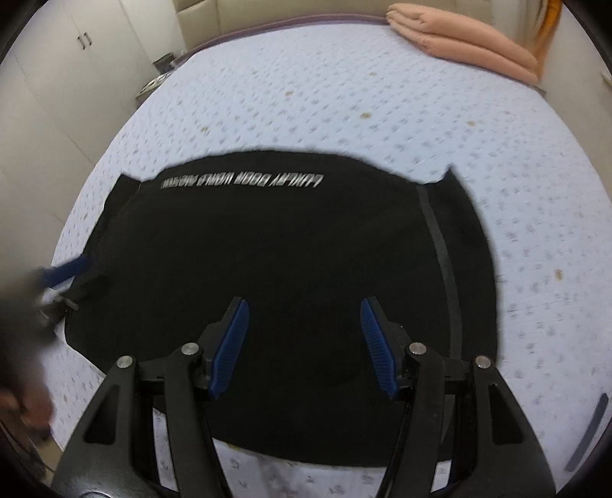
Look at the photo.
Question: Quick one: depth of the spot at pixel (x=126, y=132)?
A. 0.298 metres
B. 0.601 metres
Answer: B

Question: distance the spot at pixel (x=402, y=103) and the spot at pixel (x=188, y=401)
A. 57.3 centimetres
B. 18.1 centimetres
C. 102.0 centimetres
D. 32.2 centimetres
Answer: A

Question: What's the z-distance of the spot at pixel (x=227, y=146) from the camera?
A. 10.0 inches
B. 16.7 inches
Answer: B

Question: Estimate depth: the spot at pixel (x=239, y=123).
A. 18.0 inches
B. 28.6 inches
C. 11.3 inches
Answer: A

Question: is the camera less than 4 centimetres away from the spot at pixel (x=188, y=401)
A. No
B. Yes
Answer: A

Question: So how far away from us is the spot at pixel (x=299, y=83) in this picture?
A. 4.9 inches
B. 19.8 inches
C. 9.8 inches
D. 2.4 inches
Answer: B

